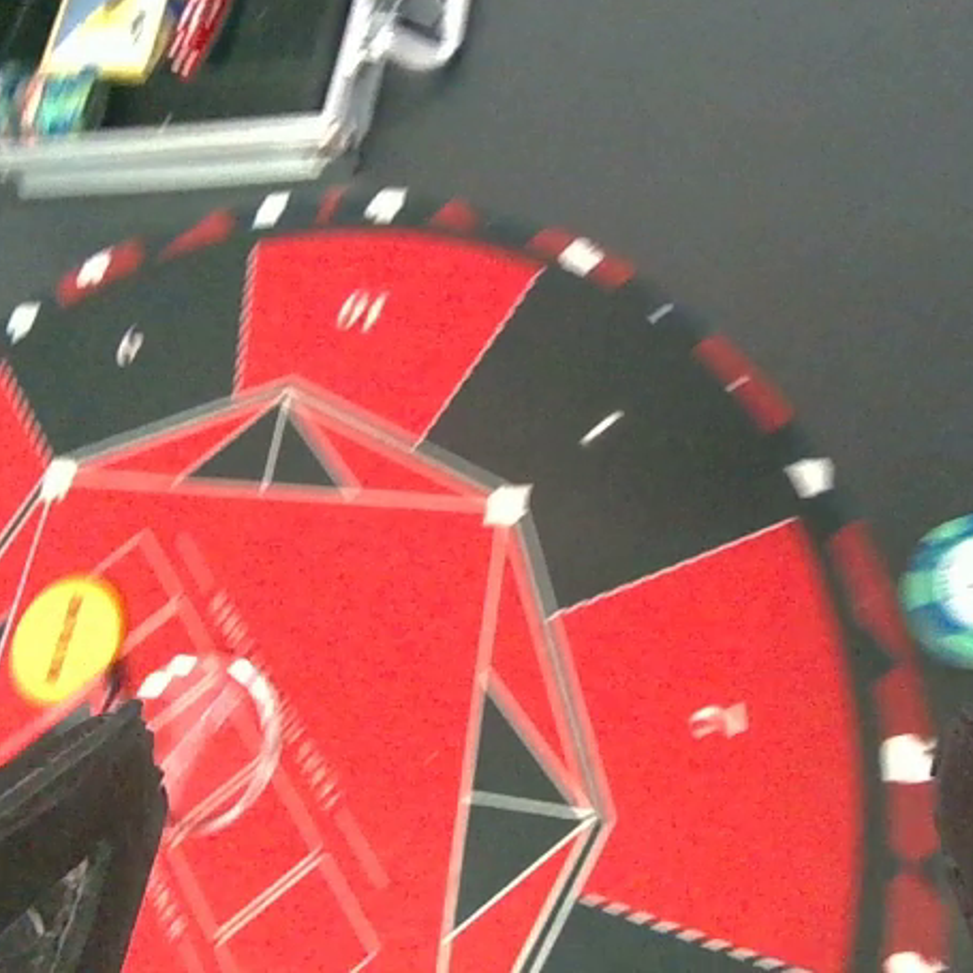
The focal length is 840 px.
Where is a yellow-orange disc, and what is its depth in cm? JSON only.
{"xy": [67, 640], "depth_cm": 32.8}
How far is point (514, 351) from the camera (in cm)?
33.2
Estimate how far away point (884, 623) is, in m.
0.27
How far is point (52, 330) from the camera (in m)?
0.40
